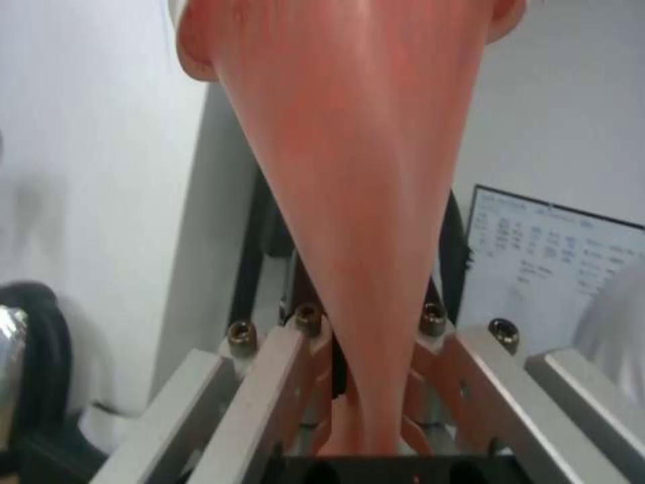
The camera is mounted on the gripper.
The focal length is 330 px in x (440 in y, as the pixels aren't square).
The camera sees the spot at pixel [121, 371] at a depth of 64.8 cm.
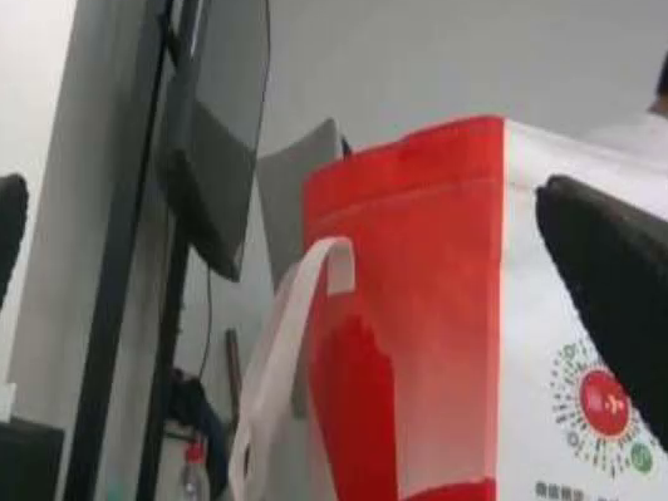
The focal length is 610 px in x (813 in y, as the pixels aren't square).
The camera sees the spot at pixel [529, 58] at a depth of 297.3 cm.
